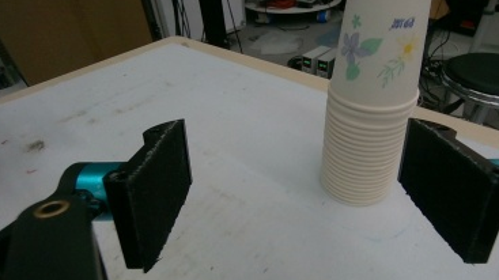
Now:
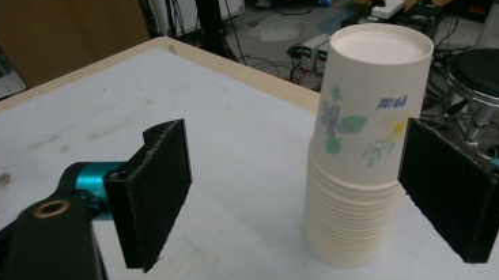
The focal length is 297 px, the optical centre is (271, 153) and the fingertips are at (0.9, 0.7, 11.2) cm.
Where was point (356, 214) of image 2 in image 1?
[372, 139]
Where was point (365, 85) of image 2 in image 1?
[381, 7]
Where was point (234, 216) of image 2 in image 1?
[255, 169]
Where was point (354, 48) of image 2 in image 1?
out of view
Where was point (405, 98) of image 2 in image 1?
[413, 20]
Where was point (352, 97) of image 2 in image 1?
[370, 21]
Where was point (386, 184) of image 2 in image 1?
[399, 104]
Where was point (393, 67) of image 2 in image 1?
out of view
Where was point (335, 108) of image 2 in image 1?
[355, 35]
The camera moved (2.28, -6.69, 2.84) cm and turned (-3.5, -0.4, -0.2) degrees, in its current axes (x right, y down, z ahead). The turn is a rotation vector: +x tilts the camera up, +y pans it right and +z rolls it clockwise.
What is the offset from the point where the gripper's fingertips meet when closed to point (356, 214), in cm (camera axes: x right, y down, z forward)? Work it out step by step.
Same point in image 1: (372, 139)
Lens distortion: small
Without the rotation = (372, 139) rotated by (3.5, 0.4, 0.2) degrees = (375, 121)
Shift in y = 121 − 214 = -93 px
Pixels from centre = 121 − 153 = -32 px
Depth = (focal length × move down − pixels from centre × move ahead) ÷ shift = (297 × (-6.69) − (-32) × 2.84) ÷ (-93) = (-1986.93 − (-90.88)) ÷ (-93) = -1896.05 ÷ (-93) = 20.4 cm
Right of the camera = (x − centre x) × depth ÷ focal length = (356 − 271) × 20.4 ÷ 297 = 5.8 cm
Down from the camera = (y − centre y) × depth ÷ focal length = (214 − 153) × 20.4 ÷ 297 = 4.2 cm
From the fingertips = (right, down, depth) − fingertips = (5.8, 4.2, 20.4) − (0.9, 0.7, 11.2) = (4.9, 3.5, 9.2) cm
Would closing now pinch that exact spot? no
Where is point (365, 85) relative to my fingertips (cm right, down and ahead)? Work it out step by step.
Same point in image 1: (381, 7)
Lens distortion: small
Without the rotation = (381, 7) rotated by (3.5, 0.4, 0.2) degrees = (388, -16)
Shift in y = -16 − 85 = -101 px
Pixels from centre = -16 − 153 = -169 px
Depth = (focal length × move down − pixels from centre × move ahead) ÷ shift = (297 × (-6.69) − (-169) × 2.84) ÷ (-101) = (-1986.93 − (-479.96)) ÷ (-101) = -1506.97 ÷ (-101) = 14.9 cm
Right of the camera = (x − centre x) × depth ÷ focal length = (365 − 271) × 14.9 ÷ 297 = 4.7 cm
Down from the camera = (y − centre y) × depth ÷ focal length = (85 − 153) × 14.9 ÷ 297 = -3.4 cm
From the fingertips = (right, down, depth) − fingertips = (4.7, -3.4, 14.9) − (0.9, 0.7, 11.2) = (3.8, -4.1, 3.7) cm
Would closing now pinch that exact spot? no
